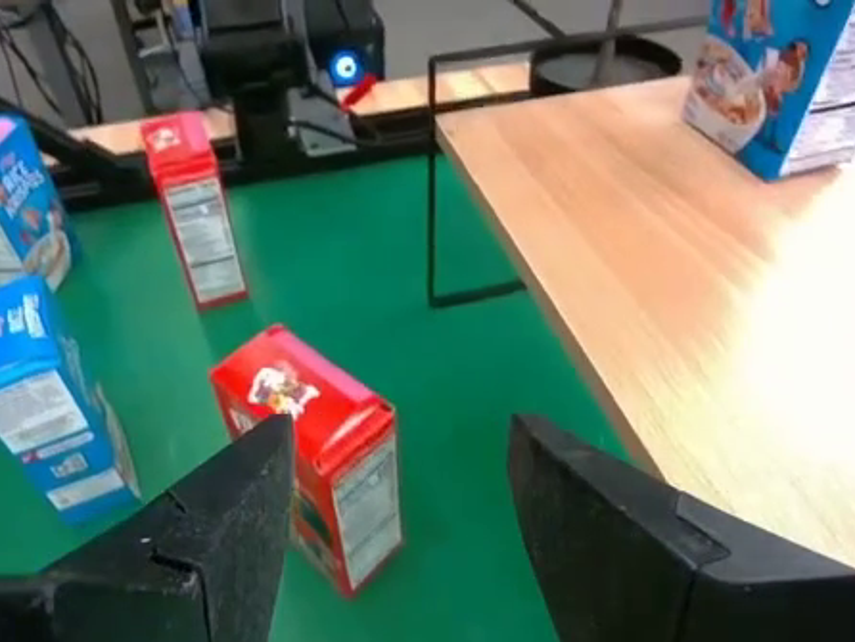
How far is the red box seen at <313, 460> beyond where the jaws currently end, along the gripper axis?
10.3 cm
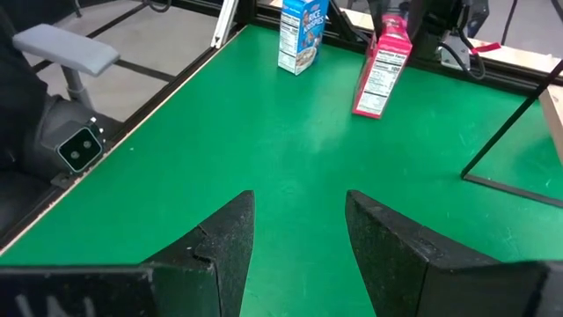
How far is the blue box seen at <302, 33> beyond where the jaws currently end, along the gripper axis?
38.4 cm
